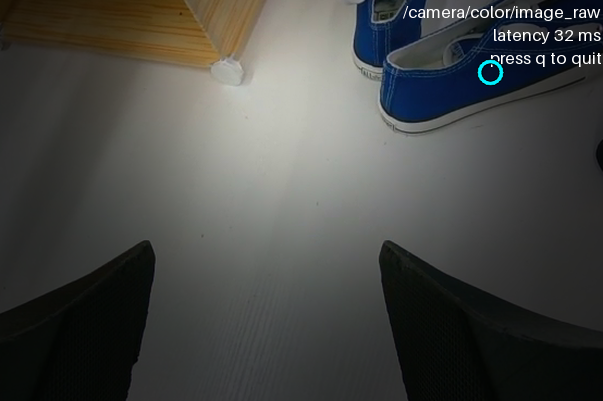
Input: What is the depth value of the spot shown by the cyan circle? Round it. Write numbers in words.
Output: thirty-six centimetres
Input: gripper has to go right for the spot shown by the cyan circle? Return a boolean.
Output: true
